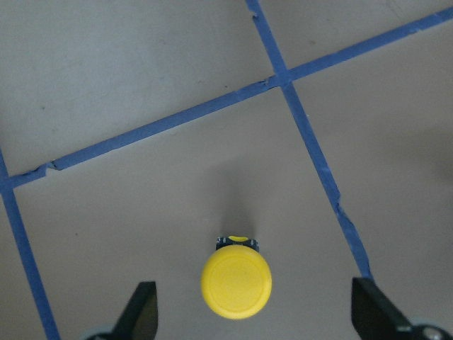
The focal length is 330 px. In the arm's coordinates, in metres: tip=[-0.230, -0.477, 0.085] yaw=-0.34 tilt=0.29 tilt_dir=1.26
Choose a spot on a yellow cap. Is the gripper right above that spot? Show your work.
Yellow cap: at (236, 279)
Where the gripper would land: (250, 282)
Error right in the picture ≈ -0.008 m
Error up in the picture ≈ 0.001 m
Picture right, in the arm's axes = (cos(yaw), sin(yaw)) = (cos(-0.34), sin(-0.34)) = (0.943, -0.333)
Picture up, in the arm's axes = (-sin(yaw), cos(yaw)) = (0.333, 0.943)
Move = error right × picture right + error up × picture up = -0.008 × (0.943, -0.333) + 0.001 × (0.333, 0.943) = (-0.007, 0.004) m
Target = tip + move = (-0.230, -0.477) + (-0.007, 0.004) = (-0.237, -0.473) m
Length of the move = √((-0.007)² + 0.004²) = 0.008 m
Lined up (within 0.02 m)? 0.008 < 0.02, so yes
